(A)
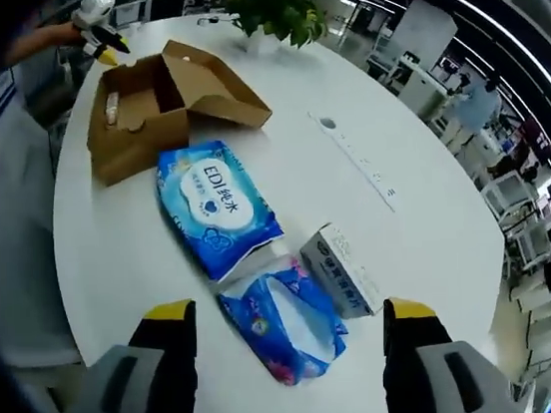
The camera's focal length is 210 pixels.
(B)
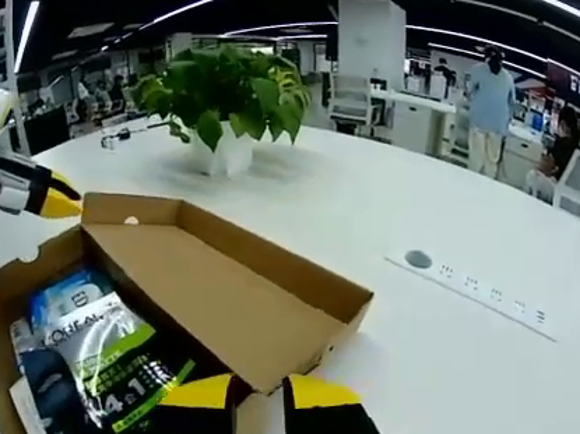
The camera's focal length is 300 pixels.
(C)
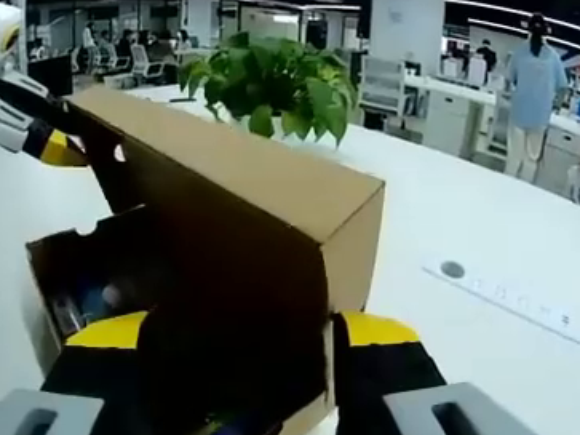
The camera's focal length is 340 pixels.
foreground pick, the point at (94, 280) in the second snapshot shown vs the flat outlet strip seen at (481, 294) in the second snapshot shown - The point at (94, 280) in the second snapshot shown
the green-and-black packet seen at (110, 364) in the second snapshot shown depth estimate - 0.163 m
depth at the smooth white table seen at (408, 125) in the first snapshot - 0.606 m
